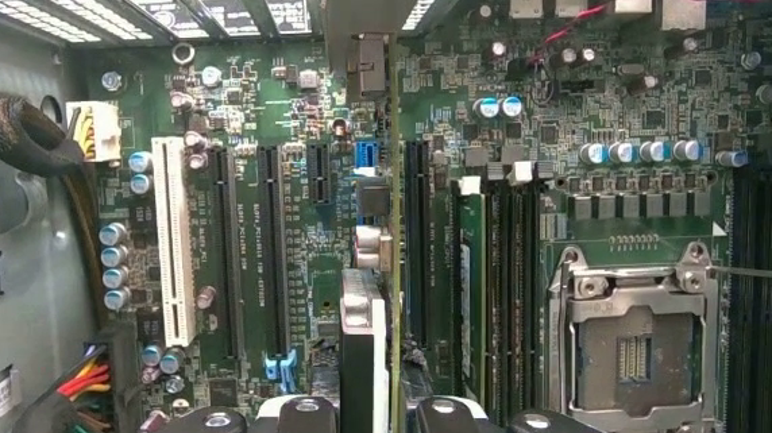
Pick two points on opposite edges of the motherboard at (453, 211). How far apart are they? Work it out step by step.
Physical size ≈ 27.6 cm
Opposite edges: (98, 169), (730, 244)
Apparent size = sqrt((730 - 98)^2 + (244 - 169)^2) = 636 px
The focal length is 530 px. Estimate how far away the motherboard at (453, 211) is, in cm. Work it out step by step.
Distance = focal length * physical size / apparent size = 530 * 27.6 / 636 = 23.0 cm
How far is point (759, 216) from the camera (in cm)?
22.9
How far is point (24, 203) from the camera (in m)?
0.18
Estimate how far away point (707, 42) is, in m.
0.22
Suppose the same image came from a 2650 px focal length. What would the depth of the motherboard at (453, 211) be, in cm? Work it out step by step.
Distance = focal length * physical size / apparent size = 2650 * 27.6 / 636 = 115.0 cm
